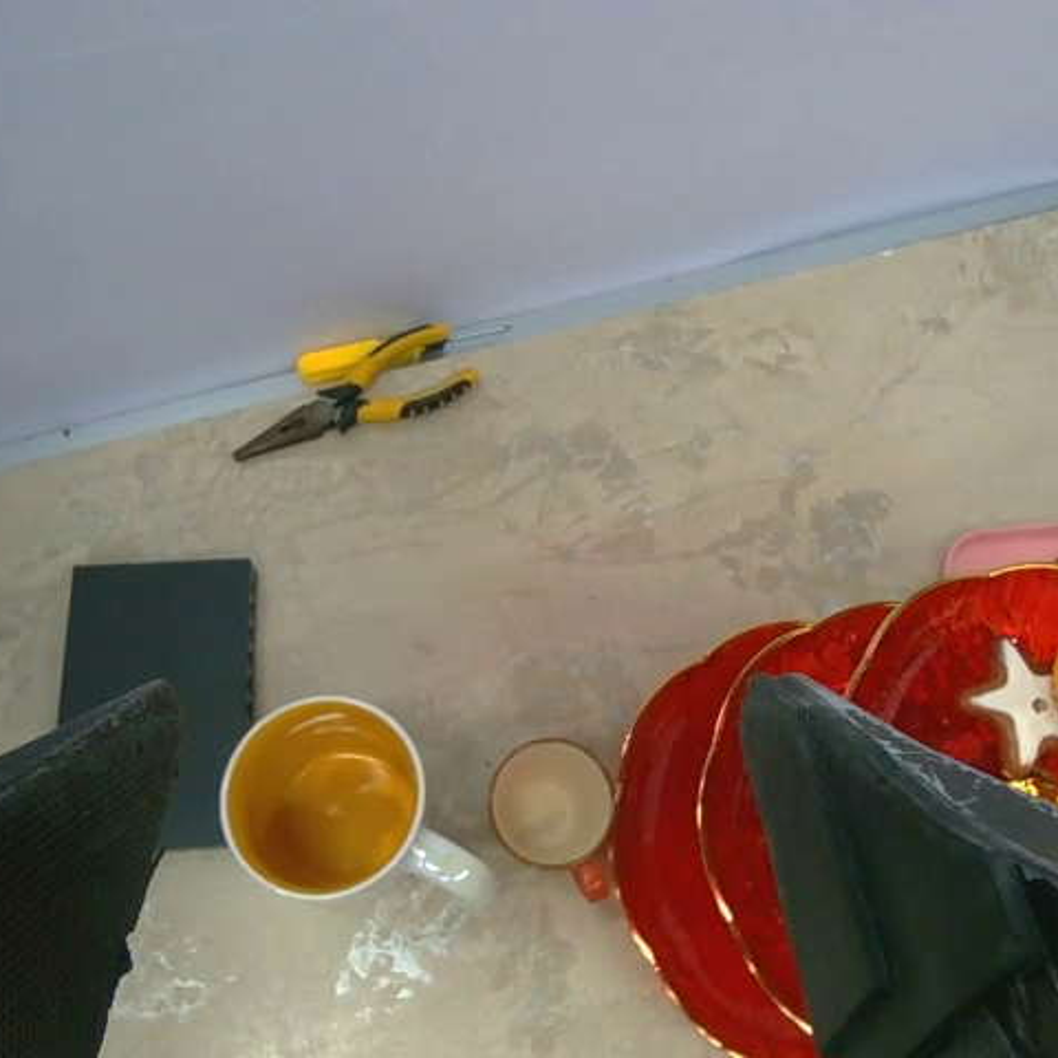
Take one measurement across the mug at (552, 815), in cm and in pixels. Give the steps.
Real size ~ 6.9 cm
Edge pixels: (552, 739), (552, 867)
Apparent size = 867 - 739 = 128 px
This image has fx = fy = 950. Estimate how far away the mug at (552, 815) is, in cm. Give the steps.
Depth = focal length * real size / apparent size = 950 * 6.9 / 128 = 51.2 cm
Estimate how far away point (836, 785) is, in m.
0.12
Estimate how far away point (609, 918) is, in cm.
51.1
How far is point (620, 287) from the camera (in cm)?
67.3
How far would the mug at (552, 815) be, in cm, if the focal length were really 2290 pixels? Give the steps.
Depth = focal length * real size / apparent size = 2290 * 6.9 / 128 = 123.4 cm
